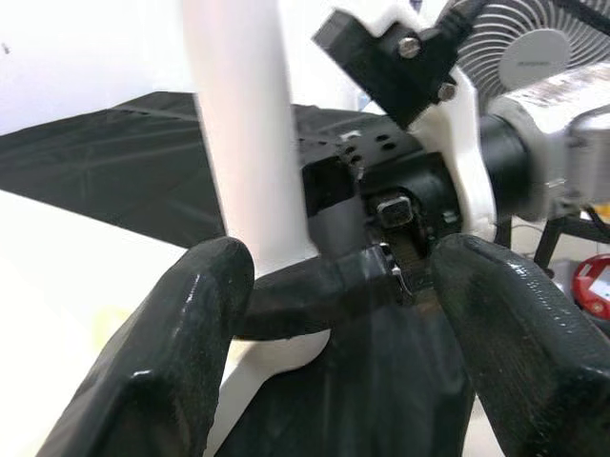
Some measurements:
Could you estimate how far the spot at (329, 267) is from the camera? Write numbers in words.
Thirteen centimetres.
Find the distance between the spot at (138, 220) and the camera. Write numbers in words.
Thirty-five centimetres.
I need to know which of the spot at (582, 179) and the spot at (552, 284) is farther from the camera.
The spot at (582, 179).
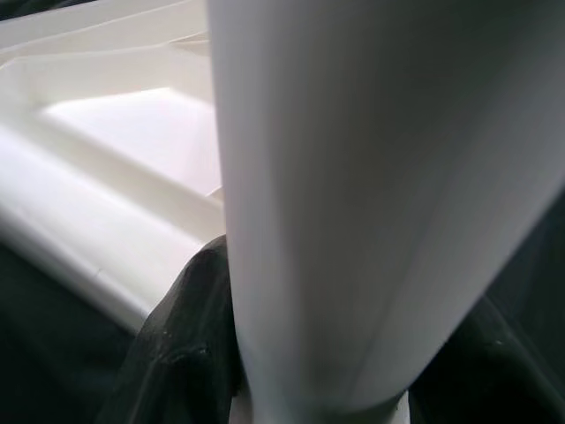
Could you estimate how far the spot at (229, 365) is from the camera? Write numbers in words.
Six centimetres.
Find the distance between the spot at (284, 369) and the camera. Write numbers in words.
Six centimetres.
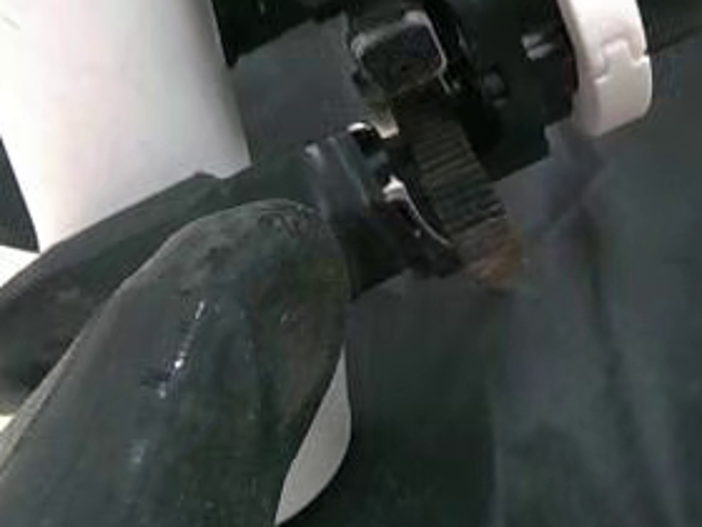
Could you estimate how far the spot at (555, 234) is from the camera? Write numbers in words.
Twenty-eight centimetres.
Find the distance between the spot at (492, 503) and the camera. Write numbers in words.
Twenty-two centimetres.
